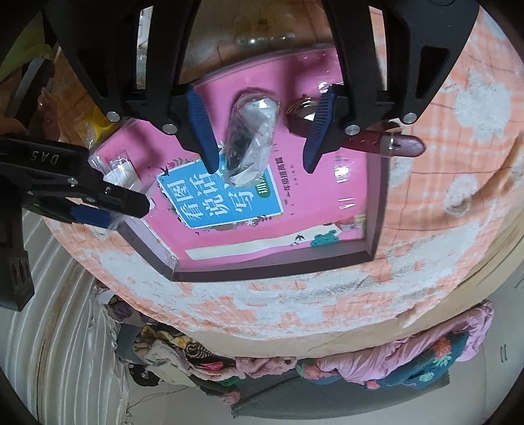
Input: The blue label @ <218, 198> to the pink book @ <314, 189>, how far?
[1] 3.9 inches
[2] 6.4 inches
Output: 1
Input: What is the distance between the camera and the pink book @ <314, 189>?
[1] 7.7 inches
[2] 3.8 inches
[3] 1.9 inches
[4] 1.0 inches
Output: 1
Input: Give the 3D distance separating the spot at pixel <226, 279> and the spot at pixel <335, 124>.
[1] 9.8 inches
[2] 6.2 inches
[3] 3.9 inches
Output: 1
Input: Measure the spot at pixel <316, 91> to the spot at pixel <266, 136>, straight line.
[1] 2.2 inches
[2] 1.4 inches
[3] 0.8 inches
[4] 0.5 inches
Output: 1
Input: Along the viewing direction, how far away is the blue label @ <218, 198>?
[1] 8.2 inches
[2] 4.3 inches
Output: 1
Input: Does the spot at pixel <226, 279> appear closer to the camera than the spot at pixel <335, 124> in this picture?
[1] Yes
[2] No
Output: 2
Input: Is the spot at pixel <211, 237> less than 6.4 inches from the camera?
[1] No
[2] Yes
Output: 1
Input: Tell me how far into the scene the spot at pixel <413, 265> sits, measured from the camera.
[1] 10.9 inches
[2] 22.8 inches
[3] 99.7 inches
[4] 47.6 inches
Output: 1
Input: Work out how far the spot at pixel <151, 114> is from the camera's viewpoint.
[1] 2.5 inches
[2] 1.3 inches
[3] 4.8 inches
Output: 1
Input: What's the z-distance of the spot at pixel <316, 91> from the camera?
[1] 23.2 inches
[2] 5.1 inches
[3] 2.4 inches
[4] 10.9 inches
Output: 2
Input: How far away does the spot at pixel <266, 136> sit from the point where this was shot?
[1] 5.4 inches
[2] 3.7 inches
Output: 1
